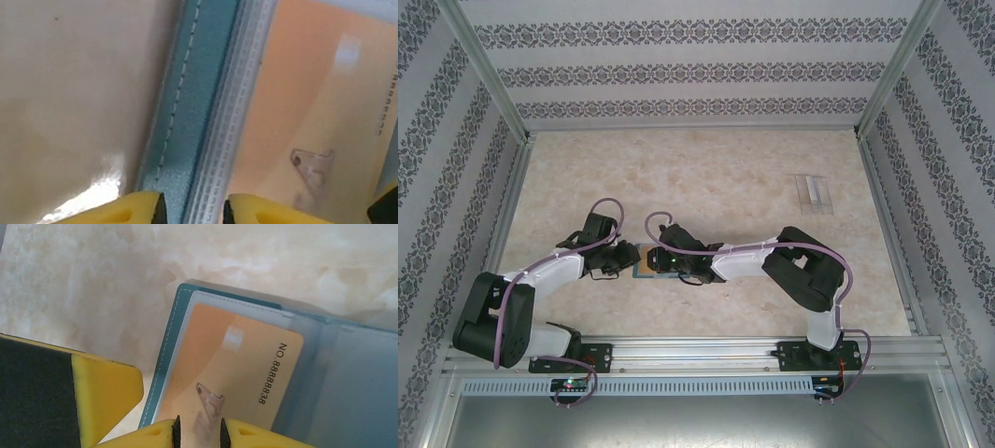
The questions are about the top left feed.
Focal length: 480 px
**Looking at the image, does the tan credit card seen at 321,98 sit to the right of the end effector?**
Yes

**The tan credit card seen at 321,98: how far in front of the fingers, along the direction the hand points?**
Approximately 1.2 in

